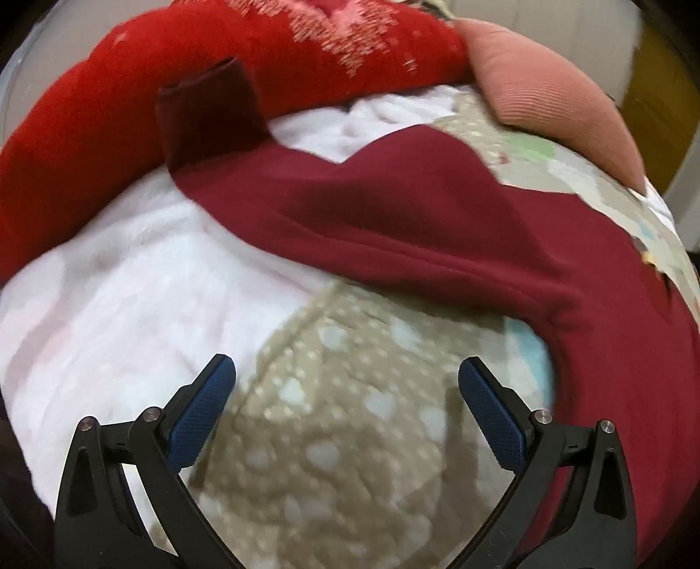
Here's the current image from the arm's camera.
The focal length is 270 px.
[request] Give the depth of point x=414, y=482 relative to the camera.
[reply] Estimated at 8.6 centimeters.
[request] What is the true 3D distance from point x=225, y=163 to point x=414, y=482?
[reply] I'd say 23.4 centimeters.
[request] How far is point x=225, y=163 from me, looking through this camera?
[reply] 18.0 centimeters or so.
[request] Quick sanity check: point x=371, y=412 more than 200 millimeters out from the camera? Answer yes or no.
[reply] no
